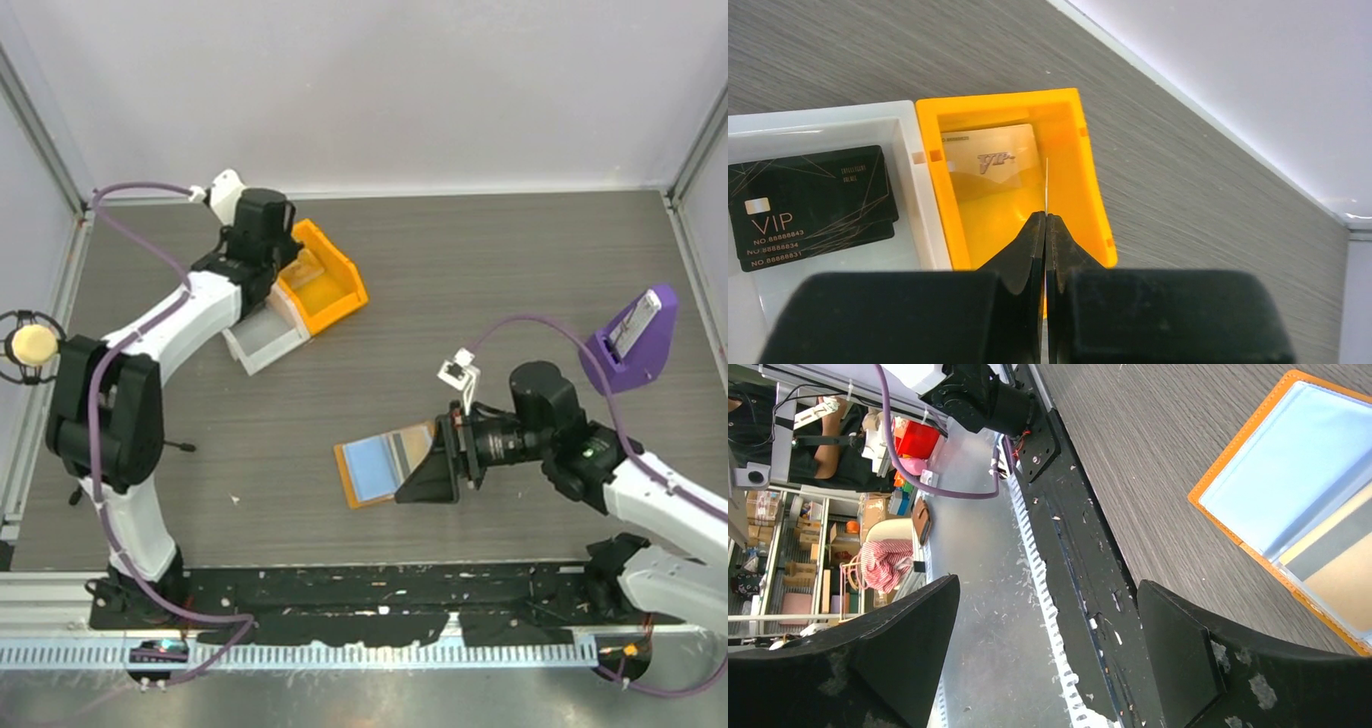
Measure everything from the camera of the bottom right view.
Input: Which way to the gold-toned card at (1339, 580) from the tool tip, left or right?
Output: right
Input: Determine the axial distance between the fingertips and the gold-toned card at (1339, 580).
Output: approximately 1.7 cm
